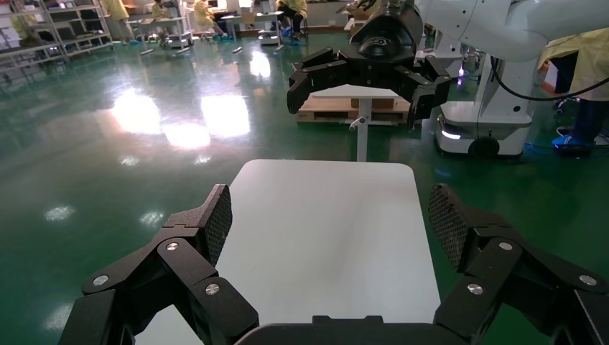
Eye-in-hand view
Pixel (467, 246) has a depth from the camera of 0.121 metres.
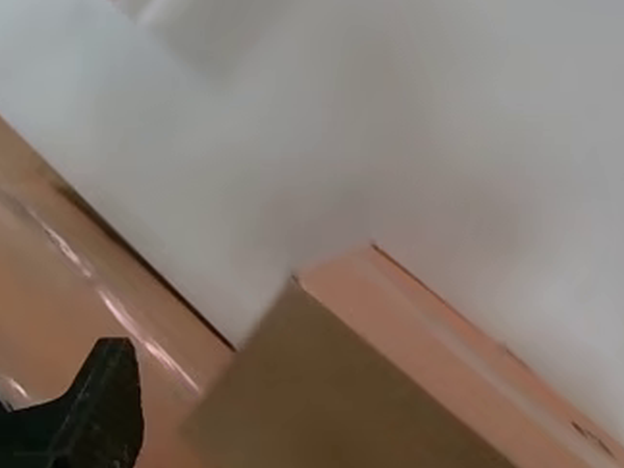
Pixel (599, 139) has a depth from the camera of 0.396 metres.
